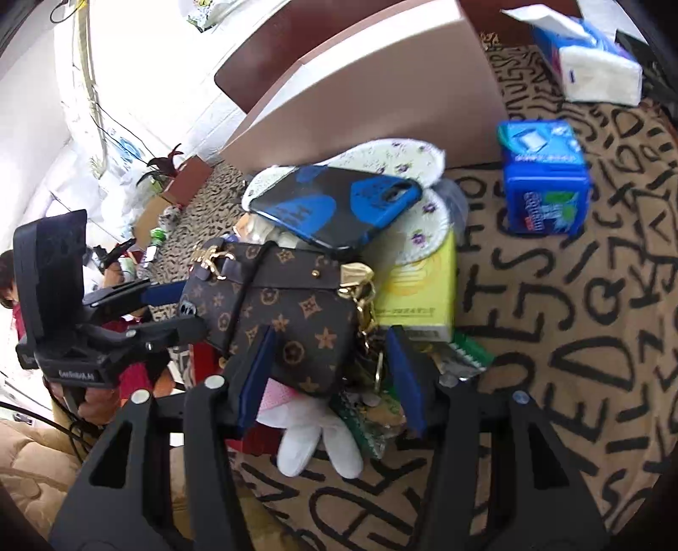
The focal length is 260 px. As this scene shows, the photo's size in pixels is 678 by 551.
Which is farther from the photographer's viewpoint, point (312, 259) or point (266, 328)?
point (312, 259)

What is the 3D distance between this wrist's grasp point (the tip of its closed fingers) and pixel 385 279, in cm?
4.2

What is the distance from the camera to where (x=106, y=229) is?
1511 mm

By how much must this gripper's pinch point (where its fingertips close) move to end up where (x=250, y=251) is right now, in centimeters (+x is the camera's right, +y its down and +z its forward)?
(-4.8, -4.5, 2.2)

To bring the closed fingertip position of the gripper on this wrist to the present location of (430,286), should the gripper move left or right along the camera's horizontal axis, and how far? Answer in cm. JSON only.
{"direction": "right", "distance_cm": 4.9}

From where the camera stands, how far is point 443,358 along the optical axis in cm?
12.3

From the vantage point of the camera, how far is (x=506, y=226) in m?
0.146

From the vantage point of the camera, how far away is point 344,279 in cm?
12.2

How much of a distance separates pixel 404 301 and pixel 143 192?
170.4 centimetres

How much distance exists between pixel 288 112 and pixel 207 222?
0.453 metres

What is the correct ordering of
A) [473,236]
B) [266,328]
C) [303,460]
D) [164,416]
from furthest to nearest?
[473,236] → [303,460] → [266,328] → [164,416]

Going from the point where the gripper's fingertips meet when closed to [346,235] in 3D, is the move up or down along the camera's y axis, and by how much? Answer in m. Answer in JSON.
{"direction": "up", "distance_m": 0.052}

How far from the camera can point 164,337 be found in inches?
5.15

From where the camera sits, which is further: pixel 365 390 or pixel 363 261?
pixel 363 261

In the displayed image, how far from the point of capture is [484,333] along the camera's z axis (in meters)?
0.120

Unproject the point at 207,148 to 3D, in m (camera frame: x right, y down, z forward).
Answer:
(-0.522, -0.503, 0.949)

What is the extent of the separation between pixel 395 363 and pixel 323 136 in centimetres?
19.5

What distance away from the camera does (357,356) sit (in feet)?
0.397

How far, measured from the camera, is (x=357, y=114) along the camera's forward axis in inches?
6.94

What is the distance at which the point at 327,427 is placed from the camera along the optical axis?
0.409 feet

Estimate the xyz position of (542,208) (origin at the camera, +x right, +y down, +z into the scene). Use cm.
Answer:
(12.0, -3.2, 10.7)

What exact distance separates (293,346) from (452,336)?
8.2cm

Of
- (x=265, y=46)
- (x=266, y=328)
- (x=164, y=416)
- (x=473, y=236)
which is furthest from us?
(x=265, y=46)

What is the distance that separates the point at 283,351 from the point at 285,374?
1.2 cm

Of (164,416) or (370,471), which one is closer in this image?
(164,416)

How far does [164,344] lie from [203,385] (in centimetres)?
8.5

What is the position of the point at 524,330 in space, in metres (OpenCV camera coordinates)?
(0.104, 0.034, 0.107)
